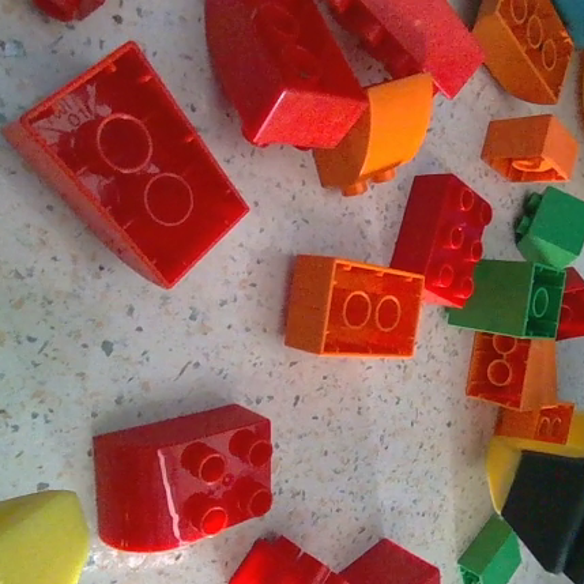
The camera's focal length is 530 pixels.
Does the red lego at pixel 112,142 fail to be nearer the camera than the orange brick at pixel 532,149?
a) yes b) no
b
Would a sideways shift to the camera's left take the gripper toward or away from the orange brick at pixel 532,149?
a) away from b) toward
a
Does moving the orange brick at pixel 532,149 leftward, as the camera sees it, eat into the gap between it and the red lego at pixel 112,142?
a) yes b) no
a
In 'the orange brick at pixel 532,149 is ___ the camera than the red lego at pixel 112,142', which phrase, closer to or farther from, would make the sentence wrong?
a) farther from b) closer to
b
